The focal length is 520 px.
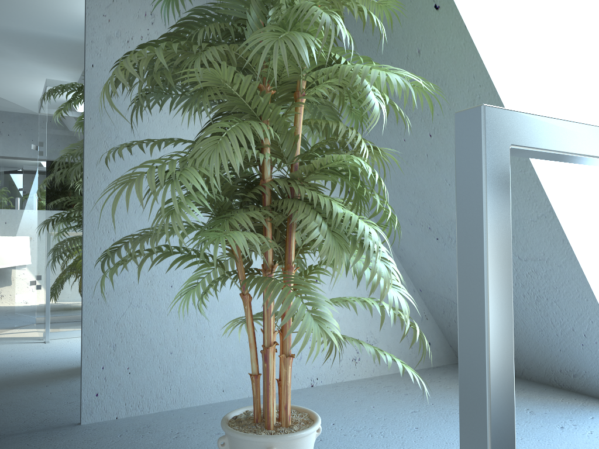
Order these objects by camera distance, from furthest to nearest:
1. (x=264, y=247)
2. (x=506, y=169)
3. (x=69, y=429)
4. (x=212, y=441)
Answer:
1. (x=69, y=429)
2. (x=212, y=441)
3. (x=264, y=247)
4. (x=506, y=169)

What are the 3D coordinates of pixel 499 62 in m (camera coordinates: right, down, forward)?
(0.73, -0.59, 1.91)

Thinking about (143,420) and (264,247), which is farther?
(143,420)

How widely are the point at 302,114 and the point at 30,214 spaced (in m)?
1.32

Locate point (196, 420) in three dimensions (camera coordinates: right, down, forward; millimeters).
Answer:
(-445, 846, 2236)

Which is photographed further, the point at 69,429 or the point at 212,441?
the point at 69,429

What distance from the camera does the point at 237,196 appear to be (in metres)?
1.52

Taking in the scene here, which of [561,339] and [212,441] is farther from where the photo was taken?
[561,339]

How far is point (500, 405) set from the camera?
38 cm

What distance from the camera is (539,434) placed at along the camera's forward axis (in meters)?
2.05

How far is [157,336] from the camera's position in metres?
2.36

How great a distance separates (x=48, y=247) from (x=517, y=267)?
2.06 metres

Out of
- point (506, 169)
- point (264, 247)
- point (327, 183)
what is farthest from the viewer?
point (327, 183)

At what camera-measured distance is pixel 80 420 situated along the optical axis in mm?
2202

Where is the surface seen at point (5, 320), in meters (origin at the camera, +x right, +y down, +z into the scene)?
(-1.18, 0.39, 2.08)

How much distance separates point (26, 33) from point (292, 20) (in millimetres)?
1523

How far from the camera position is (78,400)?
2.20m

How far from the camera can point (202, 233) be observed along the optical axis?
1.22 metres

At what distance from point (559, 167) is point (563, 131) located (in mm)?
1832

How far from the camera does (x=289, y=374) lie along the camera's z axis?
1.44m

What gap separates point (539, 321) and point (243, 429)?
5.61 ft

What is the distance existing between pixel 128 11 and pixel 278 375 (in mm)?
1884

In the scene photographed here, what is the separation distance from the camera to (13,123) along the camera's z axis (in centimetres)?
212
